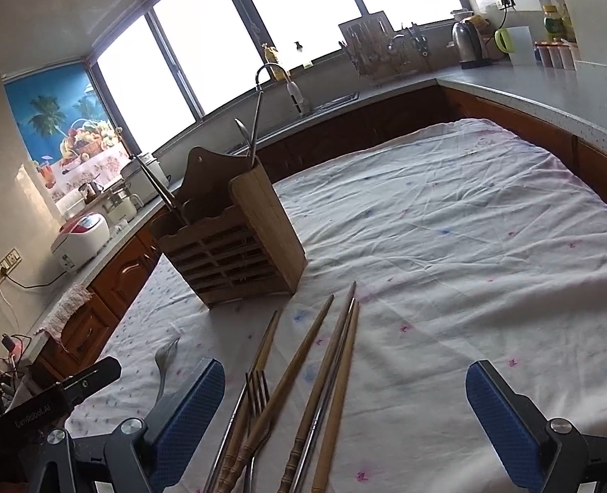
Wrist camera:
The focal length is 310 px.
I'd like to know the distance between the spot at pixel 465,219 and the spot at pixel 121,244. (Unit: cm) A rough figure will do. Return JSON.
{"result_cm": 134}

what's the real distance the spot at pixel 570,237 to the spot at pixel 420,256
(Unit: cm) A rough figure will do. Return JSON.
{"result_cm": 15}

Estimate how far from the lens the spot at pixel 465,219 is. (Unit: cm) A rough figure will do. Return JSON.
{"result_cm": 30}

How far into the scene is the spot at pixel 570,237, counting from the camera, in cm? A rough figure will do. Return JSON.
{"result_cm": 20}

